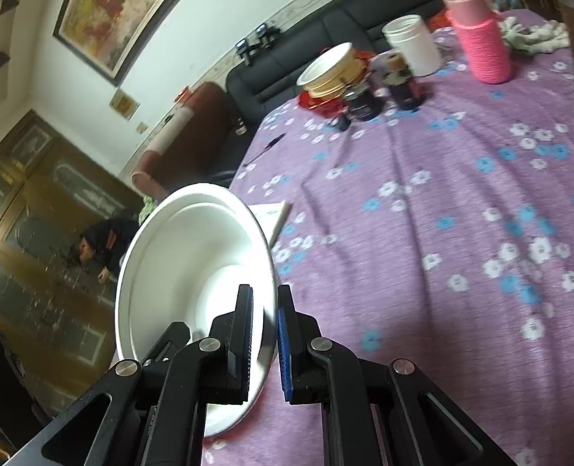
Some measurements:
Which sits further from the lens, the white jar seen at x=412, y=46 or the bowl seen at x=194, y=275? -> The white jar.
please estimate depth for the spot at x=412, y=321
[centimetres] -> 22.5 cm.
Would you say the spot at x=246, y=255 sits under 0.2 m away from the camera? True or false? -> True.
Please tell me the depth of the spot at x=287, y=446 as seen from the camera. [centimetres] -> 21.1 cm.
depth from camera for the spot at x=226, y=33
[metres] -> 1.405 m.
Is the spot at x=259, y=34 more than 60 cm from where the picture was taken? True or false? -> True.
